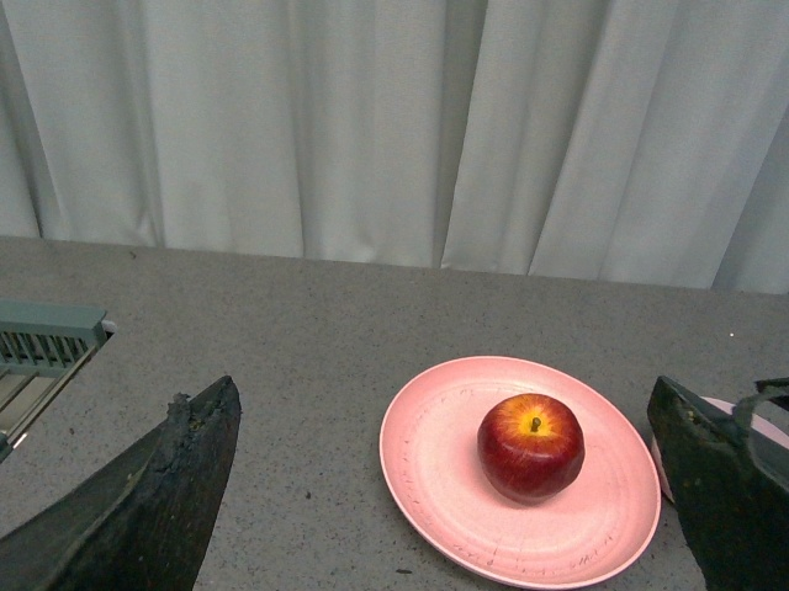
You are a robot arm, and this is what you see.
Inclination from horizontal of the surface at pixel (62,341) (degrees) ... 85
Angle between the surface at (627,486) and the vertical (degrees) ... 66
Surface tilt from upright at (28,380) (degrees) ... 85
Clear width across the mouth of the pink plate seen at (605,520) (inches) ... 8.5
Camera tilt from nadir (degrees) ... 57
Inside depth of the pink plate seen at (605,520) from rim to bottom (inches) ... 0.9
